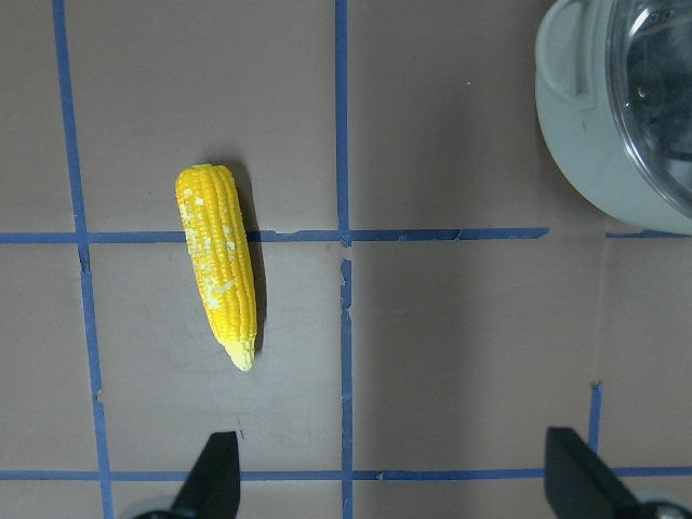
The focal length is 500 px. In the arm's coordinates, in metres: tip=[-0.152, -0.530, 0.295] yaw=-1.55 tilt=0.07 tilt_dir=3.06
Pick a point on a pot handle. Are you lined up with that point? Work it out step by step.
Pot handle: at (580, 18)
Where the gripper would land: (365, 267)
Error right in the picture ~ 0.145 m
Error up in the picture ~ 0.187 m
Picture right, in the arm's axes = (cos(yaw), sin(yaw)) = (cos(-1.55), sin(-1.55)) = (0.021, -1.000)
Picture up, in the arm's axes = (-sin(yaw), cos(yaw)) = (1.000, 0.021)
Move = error right * picture right + error up * picture up = 0.145 * (0.021, -1.000) + 0.187 * (1.000, 0.021) = (0.190, -0.141) m
Goal = tip + move = (-0.152, -0.530) + (0.190, -0.141) = (0.038, -0.671) m
Distance to move = sqrt(0.190**2 + (-0.141)**2) = 0.237 m
Lined up (within 0.02 m)? 0.237 >= 0.02, so no
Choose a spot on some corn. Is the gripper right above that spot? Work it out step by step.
Corn: at (205, 188)
Where the gripper would land: (365, 267)
Error right in the picture ~ -0.128 m
Error up in the picture ~ 0.075 m
Picture right, in the arm's axes = (cos(yaw), sin(yaw)) = (cos(-1.55), sin(-1.55)) = (0.021, -1.000)
Picture up, in the arm's axes = (-sin(yaw), cos(yaw)) = (1.000, 0.021)
Move = error right * picture right + error up * picture up = -0.128 * (0.021, -1.000) + 0.075 * (1.000, 0.021) = (0.072, 0.130) m
Goal = tip + move = (-0.152, -0.530) + (0.072, 0.130) = (-0.080, -0.400) m
Distance to move = sqrt(0.072**2 + 0.130**2) = 0.149 m
Lined up (within 0.02 m)? 0.149 >= 0.02, so no
